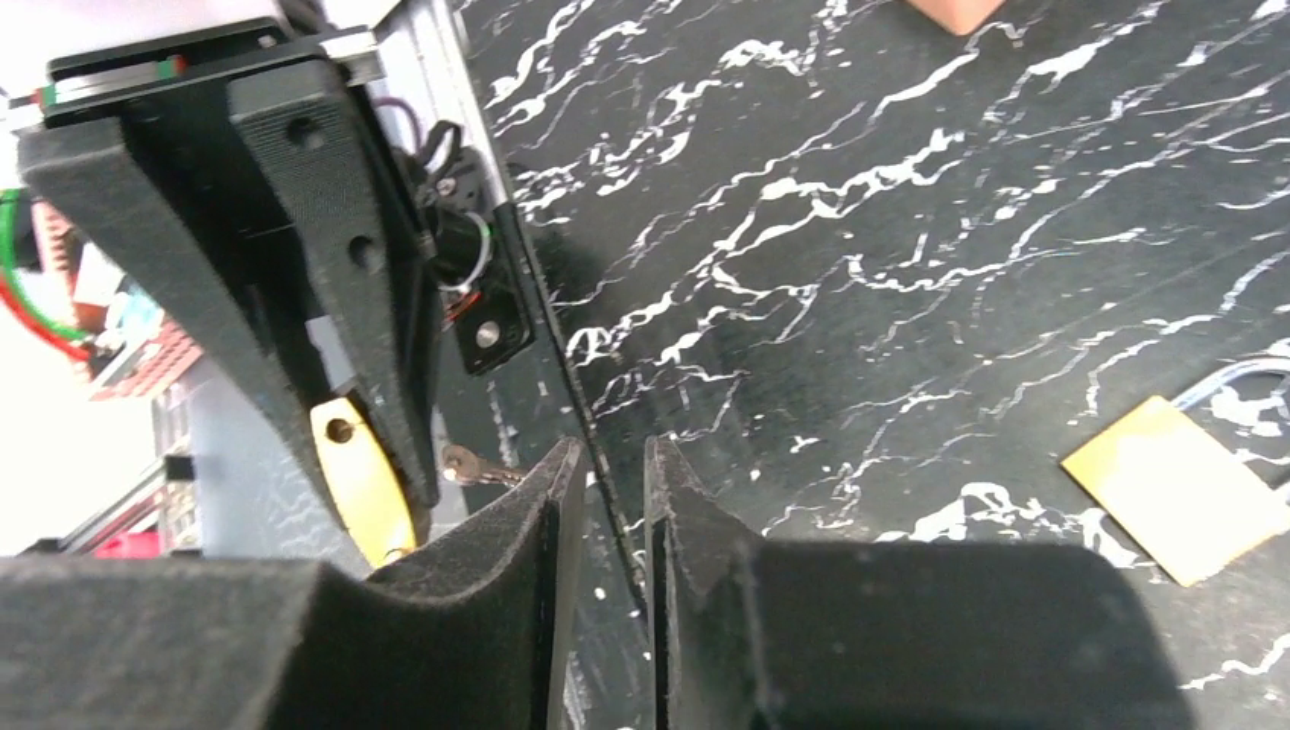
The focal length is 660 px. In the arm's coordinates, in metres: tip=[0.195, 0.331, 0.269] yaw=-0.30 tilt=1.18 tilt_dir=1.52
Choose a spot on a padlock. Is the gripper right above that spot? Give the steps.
Padlock: at (1179, 493)
Where the gripper would land: (868, 496)
Error right in the picture ~ 0.134 m
Error up in the picture ~ -0.005 m
Picture right, in the arm's axes = (cos(yaw), sin(yaw)) = (cos(-0.30), sin(-0.30)) = (0.955, -0.296)
Picture up, in the arm's axes = (-sin(yaw), cos(yaw)) = (0.296, 0.955)
Move = error right * picture right + error up * picture up = 0.134 * (0.955, -0.296) + (-0.005) * (0.296, 0.955) = (0.126, -0.044) m
Goal = tip + move = (0.195, 0.331) + (0.126, -0.044) = (0.321, 0.287) m
Length of the move = sqrt(0.126**2 + (-0.044)**2) = 0.133 m
Lined up (within 0.02 m)? 0.133 >= 0.02, so no
